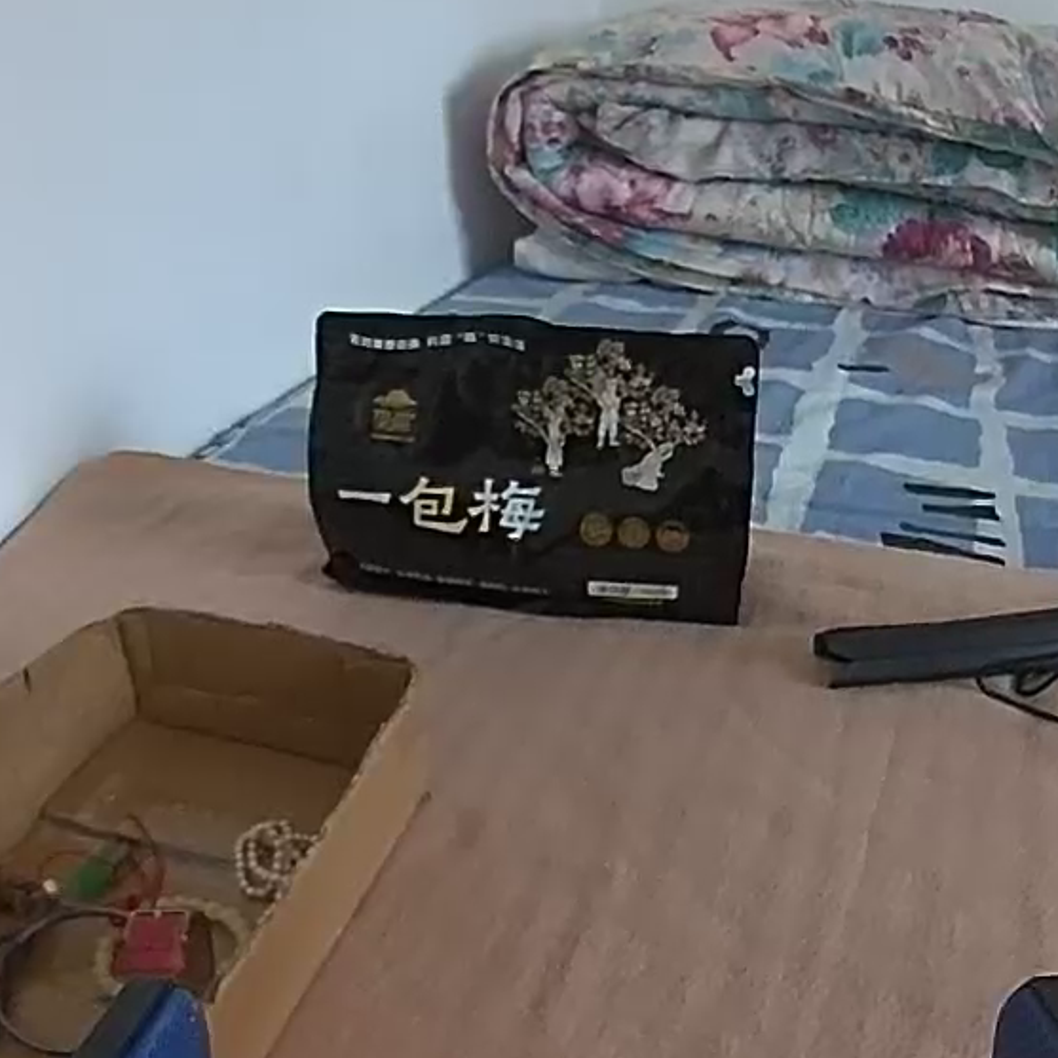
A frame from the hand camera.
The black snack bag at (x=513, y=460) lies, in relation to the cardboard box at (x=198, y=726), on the right side of it in the image.
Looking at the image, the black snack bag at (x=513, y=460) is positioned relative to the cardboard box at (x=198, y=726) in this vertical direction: up.
